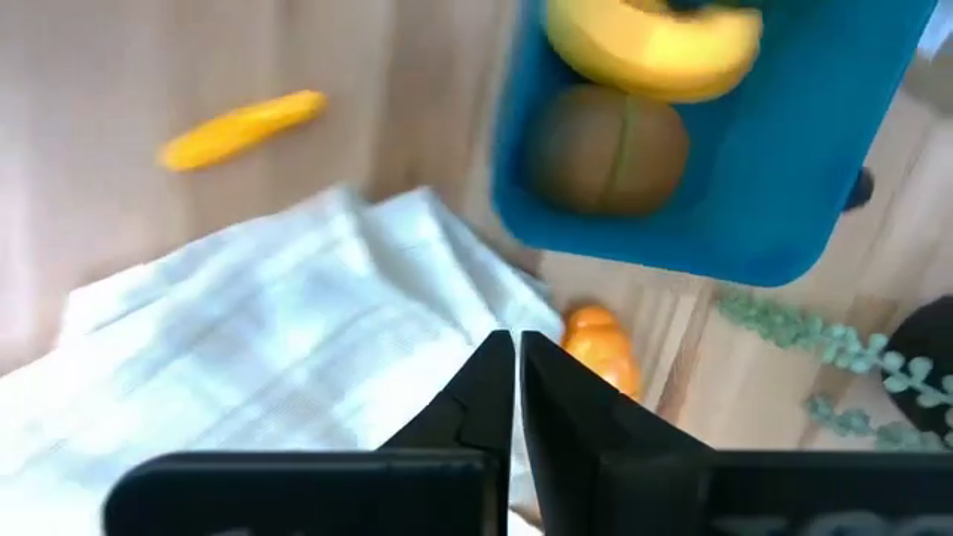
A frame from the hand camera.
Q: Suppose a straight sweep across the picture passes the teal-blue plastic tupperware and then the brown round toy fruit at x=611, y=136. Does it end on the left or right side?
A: left
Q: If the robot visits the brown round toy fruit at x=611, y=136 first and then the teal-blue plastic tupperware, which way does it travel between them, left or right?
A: right
